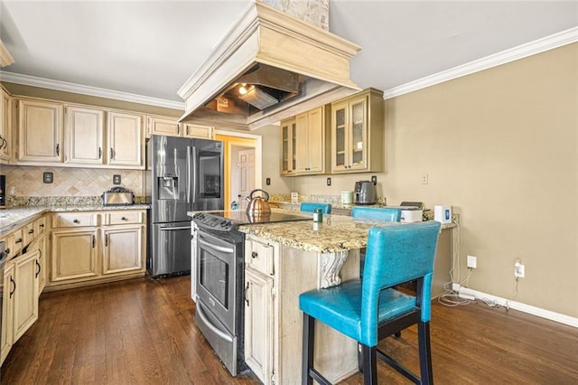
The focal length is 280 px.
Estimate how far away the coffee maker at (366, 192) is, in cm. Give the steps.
Endpoints: (365, 180), (365, 204)
Real size ≈ 32.2 cm
Apparent size = 204 - 180 = 24 px
Distance from the camera = focal length · real size / apparent size = 280 · 32.2 / 24 = 375.7 cm
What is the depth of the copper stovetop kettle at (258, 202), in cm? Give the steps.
Endpoints: (258, 188), (258, 215)
Real size ≈ 21.4 cm
Apparent size = 215 - 188 = 27 px
Distance from the camera = focal length · real size / apparent size = 280 · 21.4 / 27 = 221.9 cm
